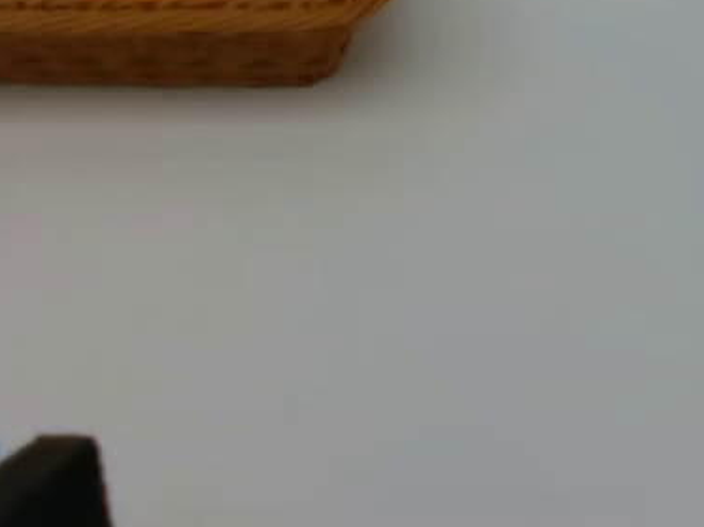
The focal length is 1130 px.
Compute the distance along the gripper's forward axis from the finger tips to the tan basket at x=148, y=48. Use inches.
approximately 15.1 inches

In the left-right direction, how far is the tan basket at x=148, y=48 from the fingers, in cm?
left 16.6 centimeters

